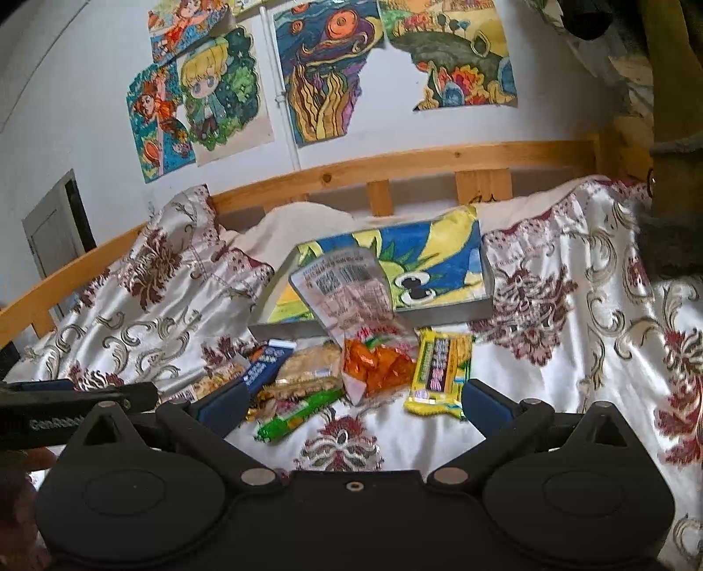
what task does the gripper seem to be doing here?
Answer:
picking up packaged snacks
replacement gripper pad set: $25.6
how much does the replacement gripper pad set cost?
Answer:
$25.6
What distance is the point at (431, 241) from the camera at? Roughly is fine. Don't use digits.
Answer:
fifty-seven centimetres
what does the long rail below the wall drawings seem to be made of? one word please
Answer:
wood
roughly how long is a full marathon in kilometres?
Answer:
about 42 km
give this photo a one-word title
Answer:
snacks
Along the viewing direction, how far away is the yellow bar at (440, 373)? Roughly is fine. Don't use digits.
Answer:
twenty-nine centimetres
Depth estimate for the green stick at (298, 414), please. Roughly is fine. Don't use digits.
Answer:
thirty centimetres
